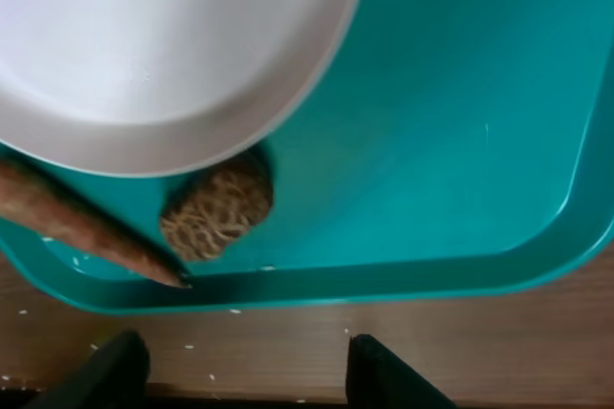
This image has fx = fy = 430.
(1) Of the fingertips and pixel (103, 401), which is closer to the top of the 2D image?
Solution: the fingertips
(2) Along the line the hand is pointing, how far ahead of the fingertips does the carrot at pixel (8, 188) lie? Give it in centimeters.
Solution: 11.0 cm
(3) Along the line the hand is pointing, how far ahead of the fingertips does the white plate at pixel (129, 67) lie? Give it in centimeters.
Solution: 10.7 cm
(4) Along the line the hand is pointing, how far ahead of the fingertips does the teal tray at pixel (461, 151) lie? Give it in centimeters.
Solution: 10.2 cm
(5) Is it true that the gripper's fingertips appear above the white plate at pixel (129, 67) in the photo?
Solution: no
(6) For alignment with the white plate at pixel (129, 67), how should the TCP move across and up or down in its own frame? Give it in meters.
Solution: left by 0.047 m, up by 0.045 m
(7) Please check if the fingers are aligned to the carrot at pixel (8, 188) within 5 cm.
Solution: no
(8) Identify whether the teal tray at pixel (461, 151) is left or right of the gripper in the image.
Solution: right
